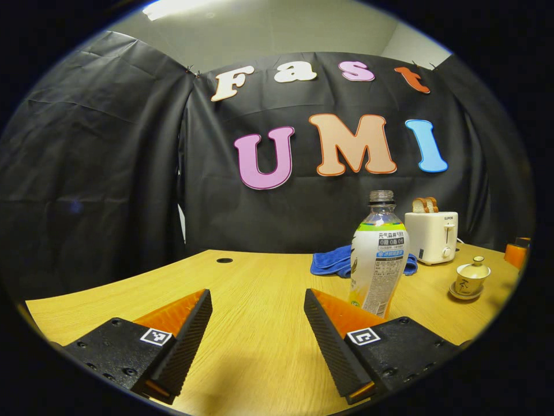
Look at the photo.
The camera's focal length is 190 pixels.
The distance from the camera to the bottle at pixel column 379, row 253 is 15.0 cm.
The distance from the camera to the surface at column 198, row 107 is 93.7 cm.
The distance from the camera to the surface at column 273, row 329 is 22.9 cm.
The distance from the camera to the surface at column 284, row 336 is 20.9 cm.
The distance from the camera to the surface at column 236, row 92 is 91.3 cm.
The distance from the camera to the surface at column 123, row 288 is 28.9 cm.
